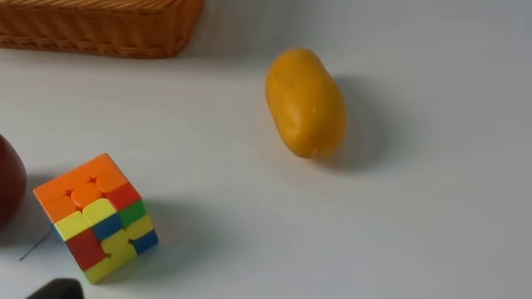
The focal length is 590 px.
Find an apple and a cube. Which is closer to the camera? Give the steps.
Apple: at (4, 168), depth ≈ 42.4 cm
Cube: at (95, 208), depth ≈ 38.5 cm
Comparison: 38.5 < 42.4
Answer: cube
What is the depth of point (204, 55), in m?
0.579
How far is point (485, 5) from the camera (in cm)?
62.3
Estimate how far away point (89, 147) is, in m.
0.502
